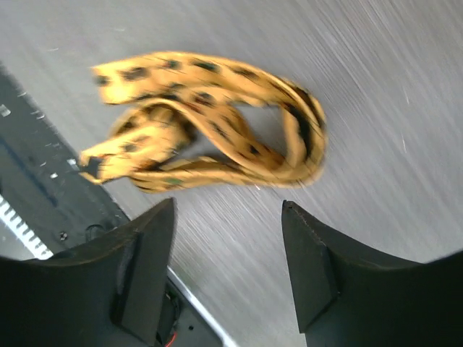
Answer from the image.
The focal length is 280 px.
### Please estimate how far the yellow fabric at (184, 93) lies ahead of the gripper tips along its pointing axis.
(1) 74 mm
(2) 159 mm
2

### How far do I shift left or right to line up with the yellow fabric?
(1) left 46 mm
(2) right 46 mm
1

